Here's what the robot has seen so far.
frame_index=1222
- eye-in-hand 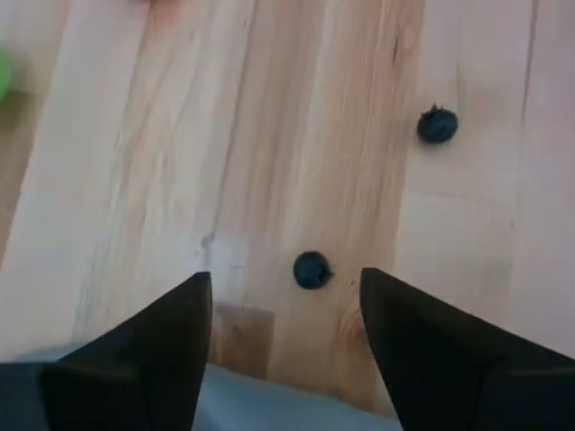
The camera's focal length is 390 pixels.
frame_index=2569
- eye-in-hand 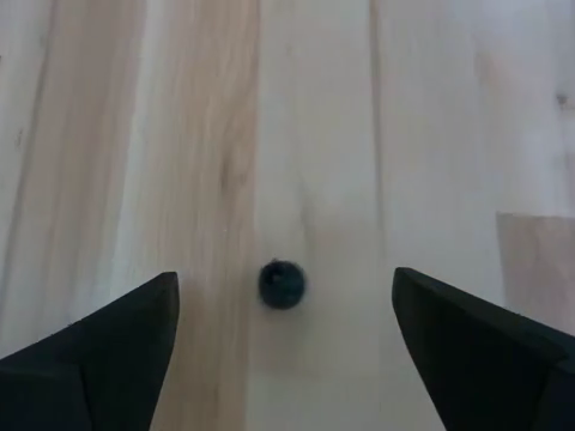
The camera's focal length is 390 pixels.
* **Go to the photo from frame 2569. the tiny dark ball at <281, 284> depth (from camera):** 123 millimetres.
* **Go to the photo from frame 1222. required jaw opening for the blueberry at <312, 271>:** 15 millimetres.
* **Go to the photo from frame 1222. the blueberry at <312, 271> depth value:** 155 millimetres.
